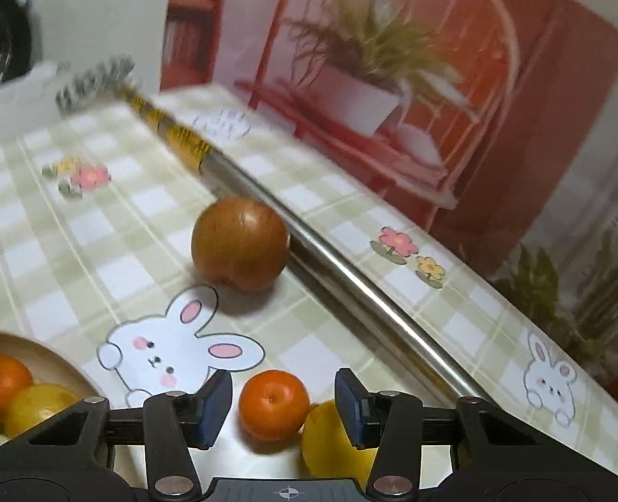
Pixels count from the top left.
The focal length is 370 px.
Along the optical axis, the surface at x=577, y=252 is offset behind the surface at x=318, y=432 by 27 cm.
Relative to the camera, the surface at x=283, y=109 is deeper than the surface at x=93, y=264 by 41 cm.
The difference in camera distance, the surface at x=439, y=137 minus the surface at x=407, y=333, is 27 cm.
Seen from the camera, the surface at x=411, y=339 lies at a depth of 24 cm.
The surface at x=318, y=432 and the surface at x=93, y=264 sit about 20 cm from each other.
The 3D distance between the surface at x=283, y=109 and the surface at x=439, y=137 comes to 29 cm.
